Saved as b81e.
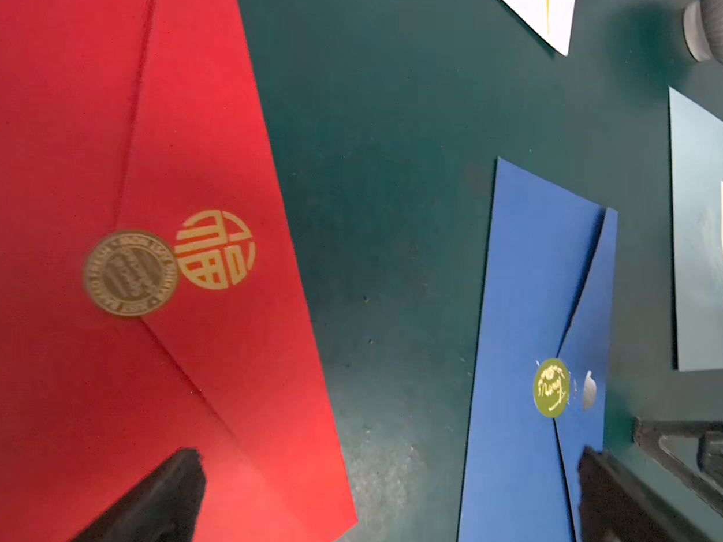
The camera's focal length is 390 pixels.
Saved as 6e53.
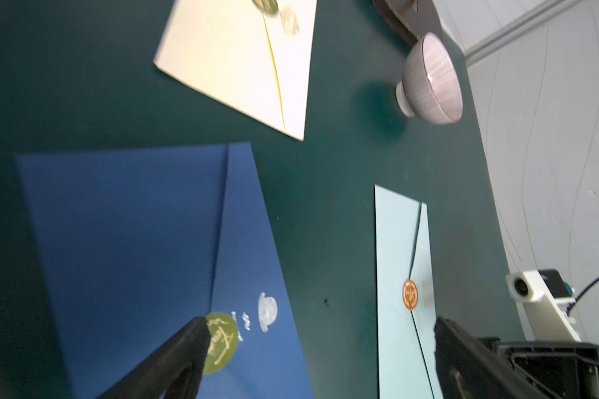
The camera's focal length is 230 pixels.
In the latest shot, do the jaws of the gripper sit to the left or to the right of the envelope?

left

